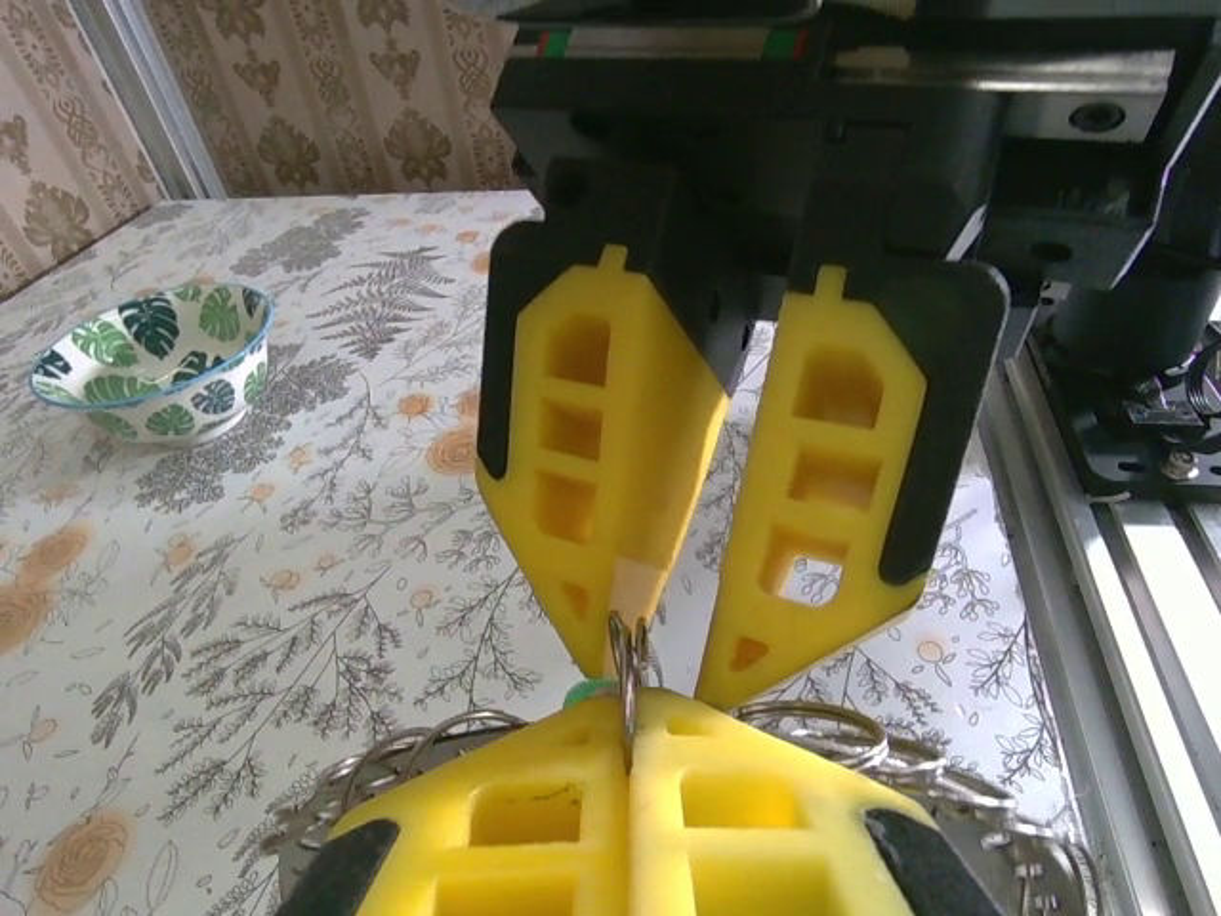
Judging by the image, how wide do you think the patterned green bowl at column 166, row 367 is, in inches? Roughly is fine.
Somewhere near 5 in.
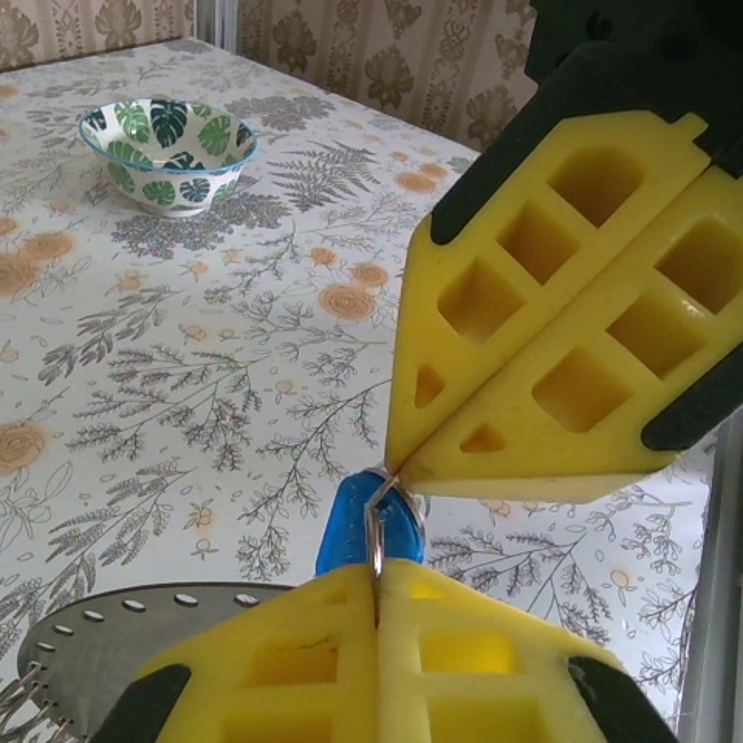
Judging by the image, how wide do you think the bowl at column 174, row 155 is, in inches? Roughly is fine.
Somewhere near 4 in.
